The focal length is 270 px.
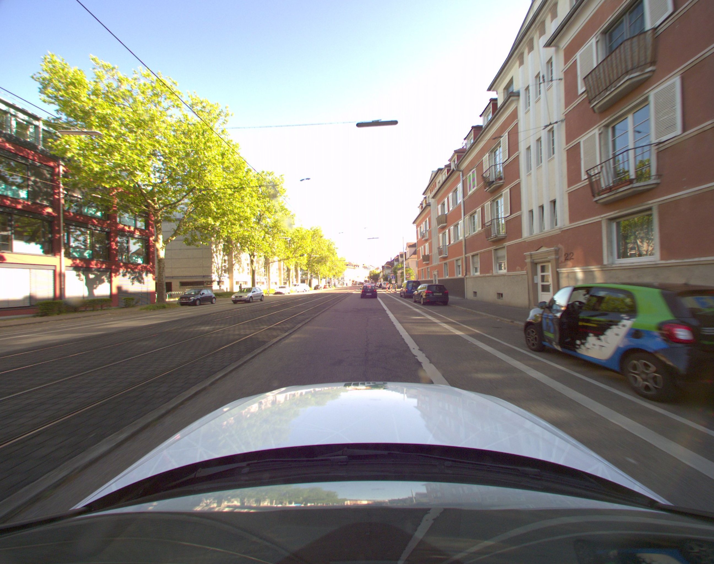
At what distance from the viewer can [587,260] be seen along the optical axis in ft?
32.3

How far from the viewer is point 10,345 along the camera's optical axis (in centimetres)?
751

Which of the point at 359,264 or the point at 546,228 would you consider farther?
the point at 359,264

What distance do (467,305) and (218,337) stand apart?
47.3ft

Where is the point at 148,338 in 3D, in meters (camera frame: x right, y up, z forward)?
(-6.00, -1.60, 7.50)

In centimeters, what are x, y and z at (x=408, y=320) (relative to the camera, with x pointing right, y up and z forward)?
(193, -161, 1099)

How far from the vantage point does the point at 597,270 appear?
9.32m

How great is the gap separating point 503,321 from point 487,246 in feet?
28.9

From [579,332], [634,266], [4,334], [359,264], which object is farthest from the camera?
[359,264]

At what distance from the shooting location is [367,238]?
37.4 meters

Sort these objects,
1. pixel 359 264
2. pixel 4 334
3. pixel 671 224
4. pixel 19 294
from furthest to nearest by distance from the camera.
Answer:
pixel 359 264 > pixel 19 294 > pixel 4 334 > pixel 671 224

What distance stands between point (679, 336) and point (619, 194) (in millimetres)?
6967

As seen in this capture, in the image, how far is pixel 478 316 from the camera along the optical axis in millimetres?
12239

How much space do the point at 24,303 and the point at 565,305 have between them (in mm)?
26703

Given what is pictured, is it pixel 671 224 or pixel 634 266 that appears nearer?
pixel 671 224

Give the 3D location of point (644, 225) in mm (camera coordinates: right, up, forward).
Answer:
(8896, 1706, 8422)

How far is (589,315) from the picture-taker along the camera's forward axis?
446 centimetres

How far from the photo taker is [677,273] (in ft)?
22.8

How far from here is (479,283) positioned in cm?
1929

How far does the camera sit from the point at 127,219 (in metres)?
23.3

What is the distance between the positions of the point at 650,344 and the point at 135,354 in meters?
8.89

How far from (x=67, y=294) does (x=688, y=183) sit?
30940mm

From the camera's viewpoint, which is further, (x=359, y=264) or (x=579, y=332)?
(x=359, y=264)
